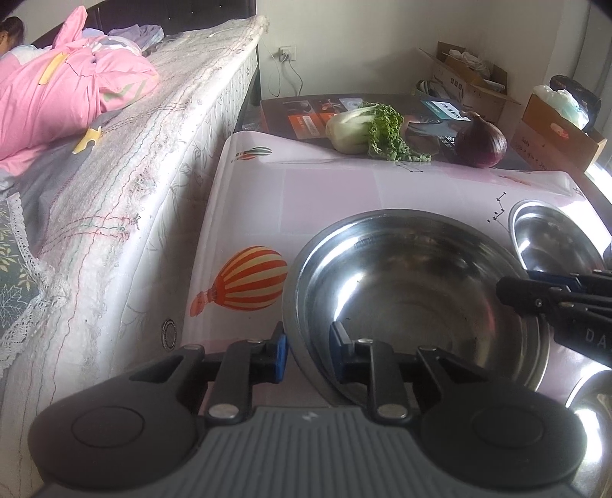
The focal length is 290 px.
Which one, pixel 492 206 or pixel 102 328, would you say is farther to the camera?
pixel 492 206

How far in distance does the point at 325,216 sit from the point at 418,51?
5.468 ft

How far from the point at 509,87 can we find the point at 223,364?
1.730 meters

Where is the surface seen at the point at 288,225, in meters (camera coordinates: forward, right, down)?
(0.271, -0.018, -0.034)

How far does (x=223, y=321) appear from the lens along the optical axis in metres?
0.214

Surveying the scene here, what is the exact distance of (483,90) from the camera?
1.006 metres

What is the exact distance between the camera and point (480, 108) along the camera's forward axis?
1.140m

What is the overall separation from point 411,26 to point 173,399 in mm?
1847

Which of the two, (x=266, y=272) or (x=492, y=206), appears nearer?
(x=266, y=272)

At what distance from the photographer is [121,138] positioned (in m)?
0.304

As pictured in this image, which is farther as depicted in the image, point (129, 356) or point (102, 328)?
point (129, 356)

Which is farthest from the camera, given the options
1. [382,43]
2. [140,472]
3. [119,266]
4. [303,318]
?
[382,43]

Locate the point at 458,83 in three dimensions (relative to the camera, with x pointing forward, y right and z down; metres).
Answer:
(1.139, 0.792, -0.941)

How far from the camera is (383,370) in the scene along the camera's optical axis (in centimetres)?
8.1

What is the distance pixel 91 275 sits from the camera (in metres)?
0.176

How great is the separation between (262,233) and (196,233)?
24.1cm

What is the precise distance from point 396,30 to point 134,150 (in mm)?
1625

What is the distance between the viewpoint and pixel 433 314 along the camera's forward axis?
0.592 feet

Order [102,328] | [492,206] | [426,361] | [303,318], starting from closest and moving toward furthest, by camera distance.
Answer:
[426,361]
[303,318]
[102,328]
[492,206]

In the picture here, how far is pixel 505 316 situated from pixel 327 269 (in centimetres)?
12.8

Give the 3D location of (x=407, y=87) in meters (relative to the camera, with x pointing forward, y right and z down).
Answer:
(1.449, 0.609, -1.071)

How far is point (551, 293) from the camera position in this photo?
0.117 meters

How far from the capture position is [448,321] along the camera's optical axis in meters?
0.176
